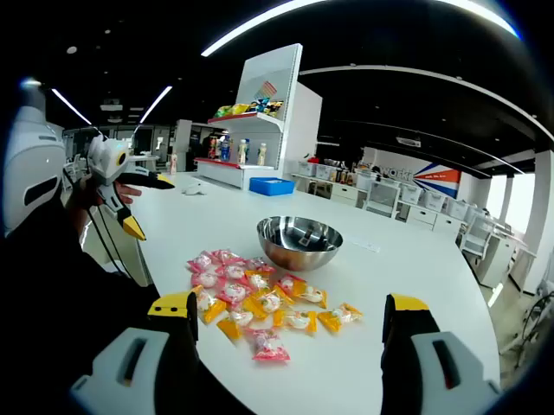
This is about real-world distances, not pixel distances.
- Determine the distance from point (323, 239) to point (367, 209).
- 2.19 m.
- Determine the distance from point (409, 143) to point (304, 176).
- 5.00 m.
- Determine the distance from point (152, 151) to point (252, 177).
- 6.82 m.
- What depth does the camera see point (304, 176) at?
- 3.01 m.
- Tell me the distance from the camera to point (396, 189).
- 2.01 m.
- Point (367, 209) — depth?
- 2.36 m.
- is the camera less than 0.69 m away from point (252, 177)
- No.
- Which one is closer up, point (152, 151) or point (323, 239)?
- Point (323, 239).
